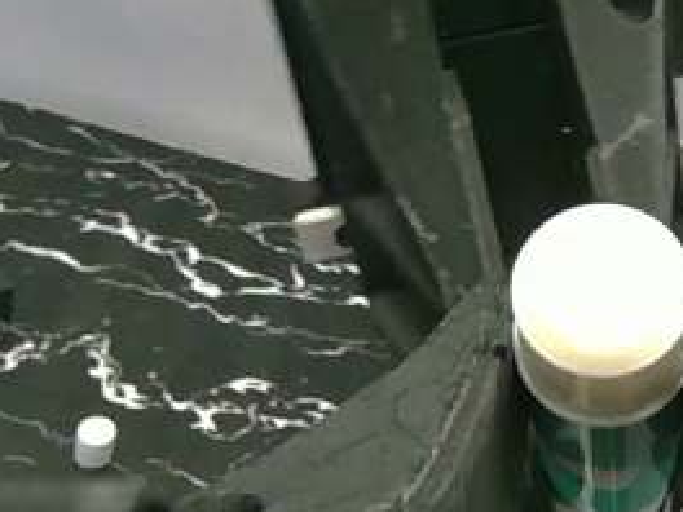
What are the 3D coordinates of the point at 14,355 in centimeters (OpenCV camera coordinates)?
(-18.8, 5.7, 74.7)

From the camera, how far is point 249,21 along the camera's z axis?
876mm

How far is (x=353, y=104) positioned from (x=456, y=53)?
0.097ft

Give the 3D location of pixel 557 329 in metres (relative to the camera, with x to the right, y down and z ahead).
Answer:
(0.020, 0.007, 0.105)

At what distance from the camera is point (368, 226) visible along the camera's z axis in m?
0.20

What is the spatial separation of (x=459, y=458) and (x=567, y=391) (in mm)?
19

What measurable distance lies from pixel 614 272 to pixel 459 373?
17 mm

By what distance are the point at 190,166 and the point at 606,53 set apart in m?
0.76

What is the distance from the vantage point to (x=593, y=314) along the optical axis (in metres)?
0.10

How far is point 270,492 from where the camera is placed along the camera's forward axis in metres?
0.08

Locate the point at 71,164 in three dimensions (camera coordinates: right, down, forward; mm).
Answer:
(-190, -70, 886)

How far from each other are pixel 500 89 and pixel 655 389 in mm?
97

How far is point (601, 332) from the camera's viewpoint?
10.4 centimetres

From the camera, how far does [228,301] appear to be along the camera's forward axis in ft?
2.67

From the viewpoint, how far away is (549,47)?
19.2 centimetres

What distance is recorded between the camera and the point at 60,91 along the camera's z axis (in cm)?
94.4

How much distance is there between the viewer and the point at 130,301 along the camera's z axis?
0.80 meters
